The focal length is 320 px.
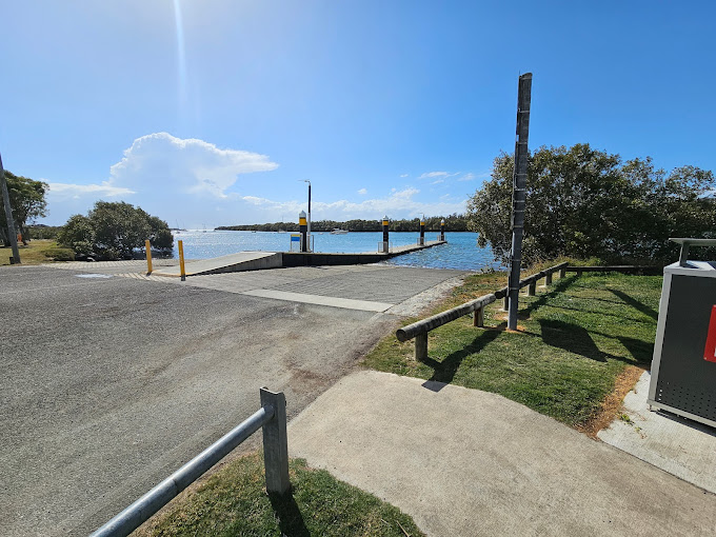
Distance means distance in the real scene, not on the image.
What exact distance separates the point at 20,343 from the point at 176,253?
146 ft

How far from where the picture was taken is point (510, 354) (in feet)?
14.2

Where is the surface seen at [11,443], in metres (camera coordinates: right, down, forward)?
(-2.84, 1.43, 2.64)

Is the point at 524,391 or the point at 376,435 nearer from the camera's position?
the point at 376,435

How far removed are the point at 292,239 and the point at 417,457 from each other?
1624cm

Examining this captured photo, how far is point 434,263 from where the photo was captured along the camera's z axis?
2019 centimetres

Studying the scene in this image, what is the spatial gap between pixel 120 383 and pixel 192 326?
2.09 m

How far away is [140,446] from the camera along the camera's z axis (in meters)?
2.63

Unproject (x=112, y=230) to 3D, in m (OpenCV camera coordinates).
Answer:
(-23.90, -3.74, 31.38)

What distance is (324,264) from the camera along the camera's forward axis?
57.5ft

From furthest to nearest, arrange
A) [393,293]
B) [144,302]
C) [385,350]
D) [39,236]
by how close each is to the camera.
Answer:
[39,236] > [393,293] > [144,302] > [385,350]

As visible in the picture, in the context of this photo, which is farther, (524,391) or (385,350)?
(385,350)

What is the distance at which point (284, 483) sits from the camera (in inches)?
81.2

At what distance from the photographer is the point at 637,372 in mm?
3807

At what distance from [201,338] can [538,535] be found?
4.88m

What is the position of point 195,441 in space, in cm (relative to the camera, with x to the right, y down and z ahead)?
(-135, 144, 269)

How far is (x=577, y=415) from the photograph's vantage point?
2.94 metres

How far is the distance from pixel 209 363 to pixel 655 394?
489cm

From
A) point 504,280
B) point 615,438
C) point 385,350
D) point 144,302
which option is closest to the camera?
point 615,438

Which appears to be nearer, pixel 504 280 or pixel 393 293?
pixel 393 293

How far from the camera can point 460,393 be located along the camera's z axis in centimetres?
336

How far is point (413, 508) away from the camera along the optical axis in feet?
6.59

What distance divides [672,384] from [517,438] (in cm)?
162
